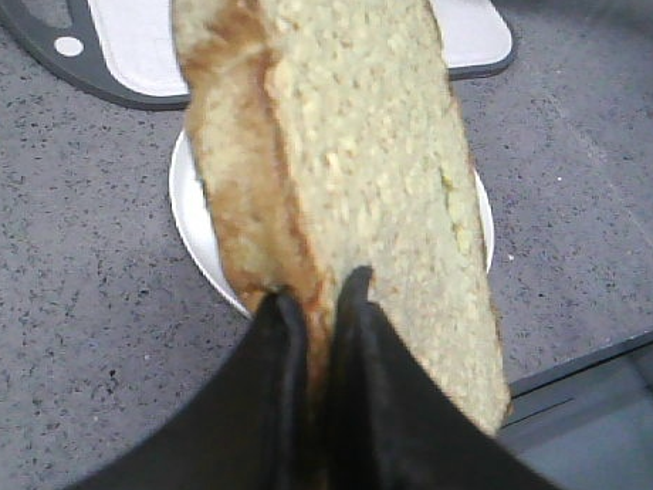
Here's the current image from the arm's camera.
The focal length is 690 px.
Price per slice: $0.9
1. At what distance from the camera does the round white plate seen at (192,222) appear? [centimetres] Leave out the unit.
35.8
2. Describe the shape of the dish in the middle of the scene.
The dish looks round, though much of it is hidden from view.
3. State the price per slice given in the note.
$0.9 per slice
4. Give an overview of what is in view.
A gripper with dark, blurry fingers is holding a large piece of what looks like bread or flatbread above a white plate. The plate sits on a speckled grey counter, and a white board with a dark grey border is partly visible at the top.
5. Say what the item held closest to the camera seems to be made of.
Bread or a similar baked dough
